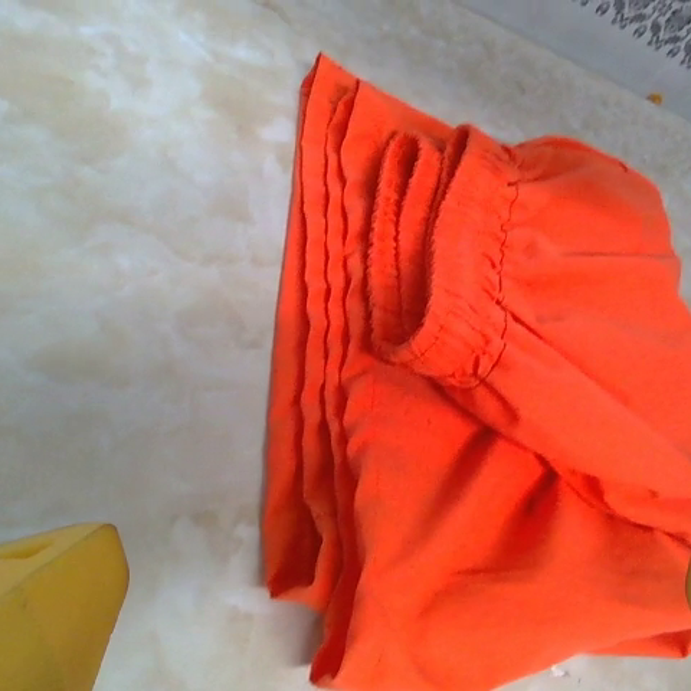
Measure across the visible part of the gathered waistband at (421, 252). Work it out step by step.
Actual size ≈ 6.9 cm
Edges: (371, 248), (503, 260)
Size in pixels = √((503 - 371)² + (260 - 248)²) = 133 px
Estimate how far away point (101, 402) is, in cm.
20.5
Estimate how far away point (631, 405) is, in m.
0.299
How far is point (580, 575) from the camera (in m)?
0.257
